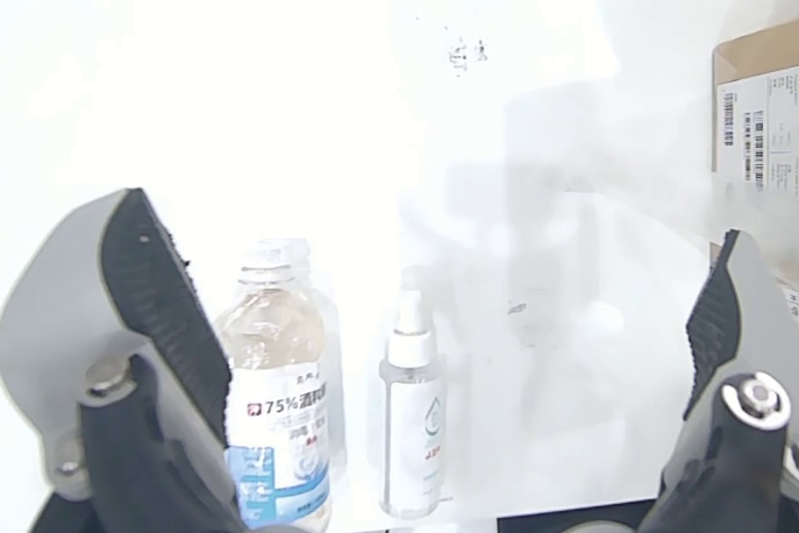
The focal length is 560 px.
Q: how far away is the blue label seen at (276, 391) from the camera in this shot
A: 30.1 cm.
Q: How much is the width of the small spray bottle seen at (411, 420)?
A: 3.8 cm.
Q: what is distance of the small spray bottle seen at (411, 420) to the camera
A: 33.3 cm.
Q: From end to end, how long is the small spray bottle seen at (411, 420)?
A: 15.4 cm.
